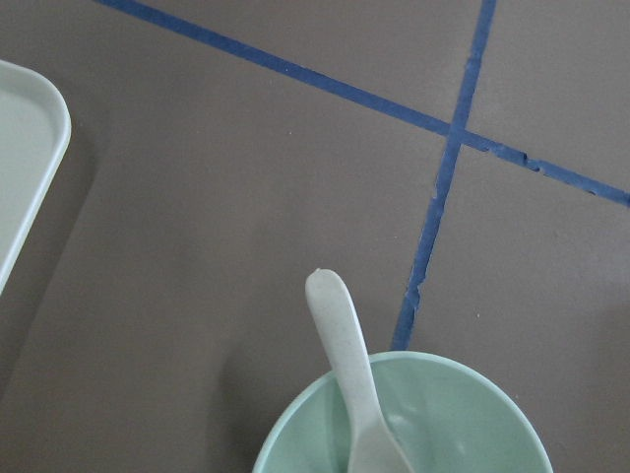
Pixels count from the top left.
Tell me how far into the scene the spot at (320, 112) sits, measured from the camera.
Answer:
roughly 0.280 meters
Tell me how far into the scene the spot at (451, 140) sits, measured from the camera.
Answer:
roughly 0.290 meters
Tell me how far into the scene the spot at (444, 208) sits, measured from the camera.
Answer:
roughly 0.279 meters
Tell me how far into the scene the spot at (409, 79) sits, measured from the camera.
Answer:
roughly 0.295 meters
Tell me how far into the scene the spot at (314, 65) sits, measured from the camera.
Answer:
roughly 0.287 meters
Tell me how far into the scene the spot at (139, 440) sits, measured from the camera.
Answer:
roughly 0.226 meters
